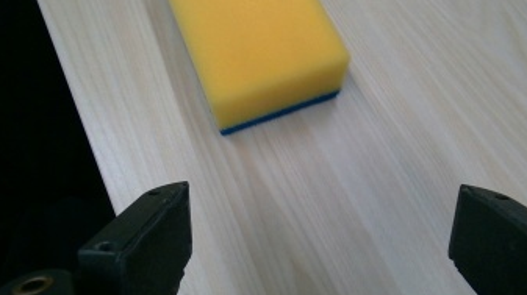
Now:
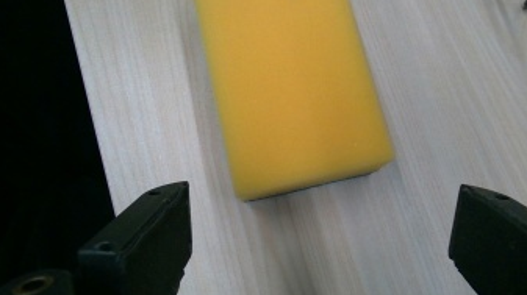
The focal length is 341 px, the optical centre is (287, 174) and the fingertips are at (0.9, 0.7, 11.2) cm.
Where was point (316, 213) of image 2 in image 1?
[295, 142]
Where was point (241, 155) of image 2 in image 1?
[214, 70]
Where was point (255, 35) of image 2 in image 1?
out of view
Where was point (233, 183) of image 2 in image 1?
[209, 107]
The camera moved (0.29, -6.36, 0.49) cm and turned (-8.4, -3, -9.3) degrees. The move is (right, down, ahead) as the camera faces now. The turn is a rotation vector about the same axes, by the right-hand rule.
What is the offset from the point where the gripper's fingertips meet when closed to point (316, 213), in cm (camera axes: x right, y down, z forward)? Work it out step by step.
In image 1: (295, 142)
Lens distortion: small
Corrected for the turn = (295, 142) rotated by (8.4, 3, 9.3) degrees = (323, 94)
Disparity in y = 94 − 213 = -119 px
Pixels from centre = 94 − 174 = -80 px
Depth = (focal length × move down − pixels from centre × move ahead) ÷ disparity = (341 × (-6.36) − (-80) × 0.49) ÷ (-119) = (-2168.76 − (-39.2)) ÷ (-119) = -2129.56 ÷ (-119) = 17.9 cm
Right of the camera = (x − centre x) × depth ÷ focal length = (316 − 287) × 17.9 ÷ 341 = 1.5 cm
Down from the camera = (y − centre y) × depth ÷ focal length = (213 − 174) × 17.9 ÷ 341 = 2.0 cm
Offset = (right, down, depth) − fingertips = (1.5, 2.0, 17.9) − (0.9, 0.7, 11.2) = (0.6, 1.3, 6.7) cm
Between the fingers? no
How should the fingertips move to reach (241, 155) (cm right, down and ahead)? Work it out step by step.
In image 1: (214, 70)
Lens distortion: small
Corrected for the turn = (214, 70) rotated by (8.4, 3, 9.3) degrees = (251, 4)
Disparity in y = 4 − 155 = -151 px
Pixels from centre = 4 − 174 = -170 px
Depth = (focal length × move down − pixels from centre × move ahead) ÷ disparity = (341 × (-6.36) − (-170) × 0.49) ÷ (-151) = (-2168.76 − (-83.3)) ÷ (-151) = -2085.46 ÷ (-151) = 13.8 cm
Right of the camera = (x − centre x) × depth ÷ focal length = (241 − 287) × 13.8 ÷ 341 = -1.9 cm
Down from the camera = (y − centre y) × depth ÷ focal length = (155 − 174) × 13.8 ÷ 341 = -0.8 cm
Offset = (right, down, depth) − fingertips = (-1.9, -0.8, 13.8) − (0.9, 0.7, 11.2) = (-2.8, -1.5, 2.6) cm
Between the fingers? no
